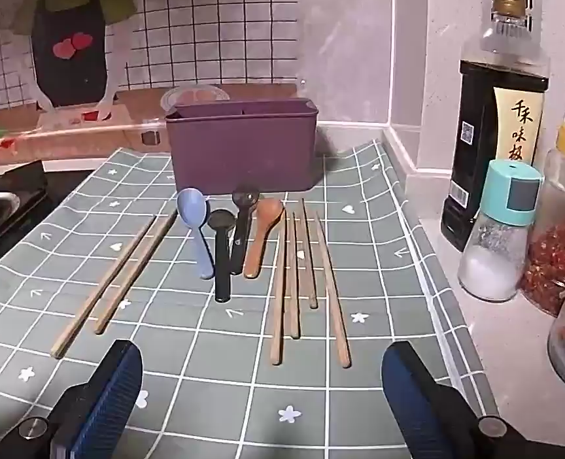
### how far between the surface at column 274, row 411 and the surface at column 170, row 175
43.1 cm

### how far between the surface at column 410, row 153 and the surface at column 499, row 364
28.8 cm

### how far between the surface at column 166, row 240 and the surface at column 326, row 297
18.9 cm

